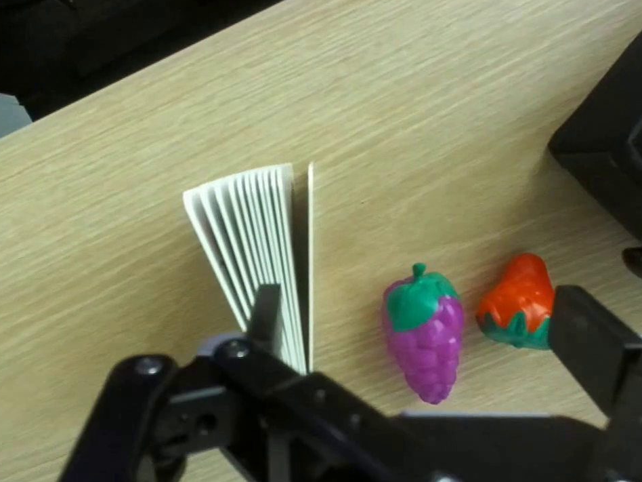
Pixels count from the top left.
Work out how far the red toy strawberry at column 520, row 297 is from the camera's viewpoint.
25.5 cm
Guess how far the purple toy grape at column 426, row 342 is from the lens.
24.9 cm
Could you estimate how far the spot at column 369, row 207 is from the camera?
28.2 cm
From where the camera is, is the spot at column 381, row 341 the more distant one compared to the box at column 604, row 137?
yes
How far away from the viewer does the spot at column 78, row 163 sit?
27.4 cm
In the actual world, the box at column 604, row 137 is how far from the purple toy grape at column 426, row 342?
12.6 cm
